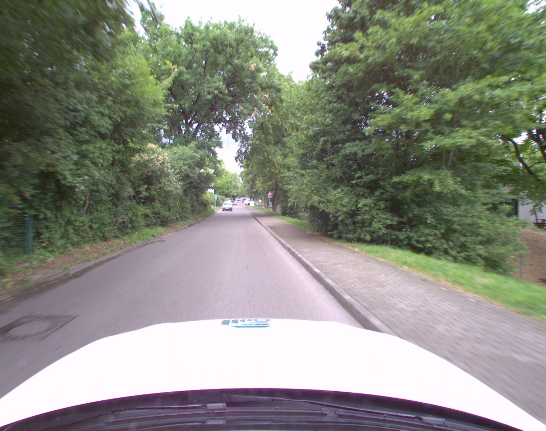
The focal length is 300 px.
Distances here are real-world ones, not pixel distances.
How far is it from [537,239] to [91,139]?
27.0m

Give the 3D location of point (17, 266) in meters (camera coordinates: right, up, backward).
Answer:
(-5.35, -1.06, -5.90)

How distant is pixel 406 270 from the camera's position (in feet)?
22.1

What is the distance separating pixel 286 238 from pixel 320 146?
4.02 metres

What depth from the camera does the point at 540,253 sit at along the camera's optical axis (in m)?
19.7

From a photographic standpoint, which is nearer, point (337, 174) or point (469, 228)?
point (469, 228)

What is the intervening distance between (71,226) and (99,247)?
1.22 meters

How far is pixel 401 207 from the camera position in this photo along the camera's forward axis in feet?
35.9

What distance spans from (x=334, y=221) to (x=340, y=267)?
5.09 meters

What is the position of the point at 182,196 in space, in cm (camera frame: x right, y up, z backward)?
(-618, 130, -2011)

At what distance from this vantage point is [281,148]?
31405 mm

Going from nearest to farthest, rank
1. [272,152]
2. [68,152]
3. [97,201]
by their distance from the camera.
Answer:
1. [68,152]
2. [97,201]
3. [272,152]

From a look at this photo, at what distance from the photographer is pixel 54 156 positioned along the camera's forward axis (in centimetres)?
582

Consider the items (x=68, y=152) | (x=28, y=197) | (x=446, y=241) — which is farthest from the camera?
(x=446, y=241)

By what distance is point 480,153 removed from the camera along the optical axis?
11.0 meters

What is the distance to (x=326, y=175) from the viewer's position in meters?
14.0

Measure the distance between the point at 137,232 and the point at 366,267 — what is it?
31.1ft

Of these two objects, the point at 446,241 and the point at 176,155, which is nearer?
the point at 446,241

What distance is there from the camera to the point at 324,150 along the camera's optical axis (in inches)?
519

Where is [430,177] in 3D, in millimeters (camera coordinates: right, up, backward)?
(4412, 1069, -9068)

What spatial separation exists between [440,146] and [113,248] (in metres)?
10.1

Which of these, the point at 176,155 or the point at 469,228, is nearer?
the point at 469,228

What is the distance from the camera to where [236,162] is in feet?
116
